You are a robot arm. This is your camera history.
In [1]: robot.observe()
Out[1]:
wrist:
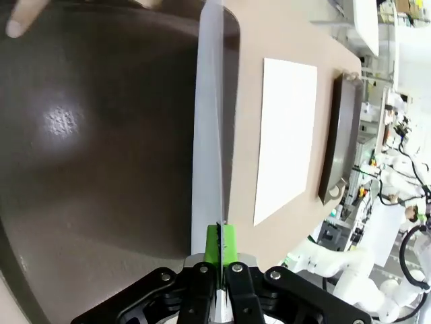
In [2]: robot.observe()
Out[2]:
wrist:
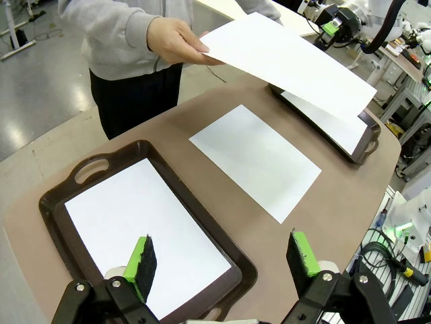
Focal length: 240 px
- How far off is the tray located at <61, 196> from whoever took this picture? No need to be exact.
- ~443 millimeters
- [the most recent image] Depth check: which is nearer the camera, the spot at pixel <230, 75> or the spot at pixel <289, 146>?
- the spot at pixel <289, 146>
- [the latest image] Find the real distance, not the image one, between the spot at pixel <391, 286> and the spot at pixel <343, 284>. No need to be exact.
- ~831 millimeters
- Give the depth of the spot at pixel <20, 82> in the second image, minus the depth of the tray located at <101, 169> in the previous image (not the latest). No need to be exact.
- 1553 millimeters
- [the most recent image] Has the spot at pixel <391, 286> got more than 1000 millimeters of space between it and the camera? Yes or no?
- no
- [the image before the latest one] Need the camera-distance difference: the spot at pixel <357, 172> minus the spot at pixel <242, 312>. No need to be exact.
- ~1951 millimeters
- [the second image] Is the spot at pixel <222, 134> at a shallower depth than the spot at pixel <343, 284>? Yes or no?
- no
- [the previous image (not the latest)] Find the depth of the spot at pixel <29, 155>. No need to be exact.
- ~162 millimeters
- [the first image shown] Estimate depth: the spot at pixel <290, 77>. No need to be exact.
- ~414 millimeters
